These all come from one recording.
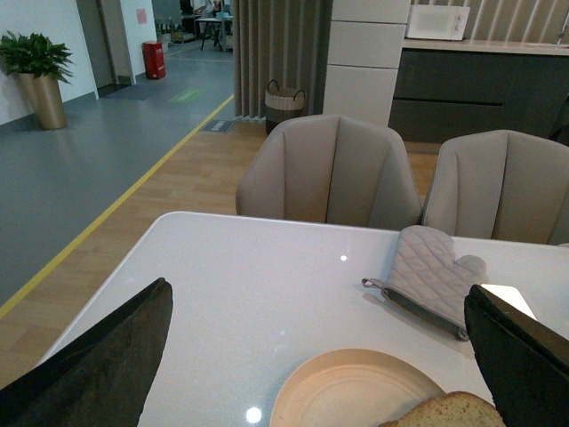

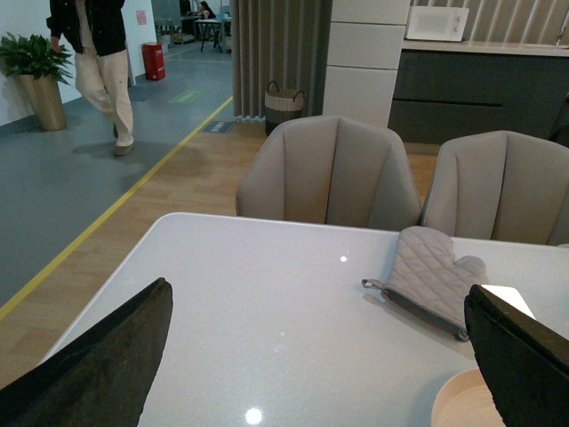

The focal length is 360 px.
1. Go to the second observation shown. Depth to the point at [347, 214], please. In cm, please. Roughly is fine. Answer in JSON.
{"value_cm": 94}
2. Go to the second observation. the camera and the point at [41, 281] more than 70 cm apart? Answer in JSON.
{"value": true}
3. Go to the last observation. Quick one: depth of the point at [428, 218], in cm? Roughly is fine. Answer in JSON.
{"value_cm": 82}
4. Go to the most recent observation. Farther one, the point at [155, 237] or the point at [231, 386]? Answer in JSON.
{"value": "point at [155, 237]"}
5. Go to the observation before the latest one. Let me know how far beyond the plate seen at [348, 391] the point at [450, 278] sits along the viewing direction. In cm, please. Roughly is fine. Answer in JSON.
{"value_cm": 15}
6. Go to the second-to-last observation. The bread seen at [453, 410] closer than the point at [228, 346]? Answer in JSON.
{"value": true}
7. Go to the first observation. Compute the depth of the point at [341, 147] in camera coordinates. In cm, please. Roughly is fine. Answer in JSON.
{"value_cm": 88}
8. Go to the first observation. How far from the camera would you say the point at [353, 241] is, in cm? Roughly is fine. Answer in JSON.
{"value_cm": 75}
